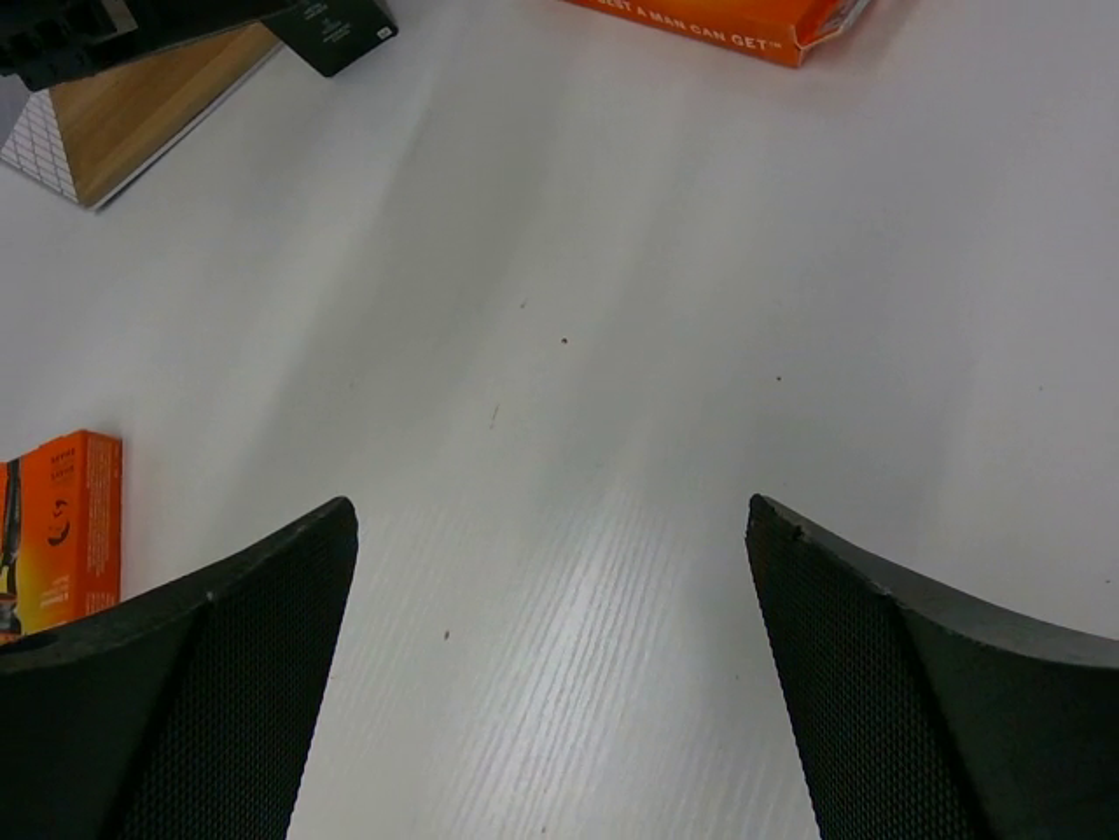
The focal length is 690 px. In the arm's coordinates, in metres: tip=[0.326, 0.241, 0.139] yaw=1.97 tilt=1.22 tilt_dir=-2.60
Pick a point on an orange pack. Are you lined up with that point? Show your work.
Orange pack: at (60, 490)
Spot straight below the gripper: (671, 576)
Offset right in the picture ≈ -0.332 m
Offset up in the picture ≈ 0.057 m
Picture right, in the arm's axes = (cos(yaw), sin(yaw)) = (cos(1.97), sin(1.97)) = (-0.389, 0.921)
Picture up, in the arm's axes = (-sin(yaw), cos(yaw)) = (-0.921, -0.389)
Move = offset right · picture right + offset up · picture up = -0.332 · (-0.389, 0.921) + 0.057 · (-0.921, -0.389) = (0.077, -0.328) m
Goal = tip + move = (0.326, 0.241) + (0.077, -0.328) = (0.403, -0.087) m
Distance to move = √(0.077² + (-0.328)²) = 0.337 m
Lined up (within 0.02 m)? 0.337 ≥ 0.02, so no
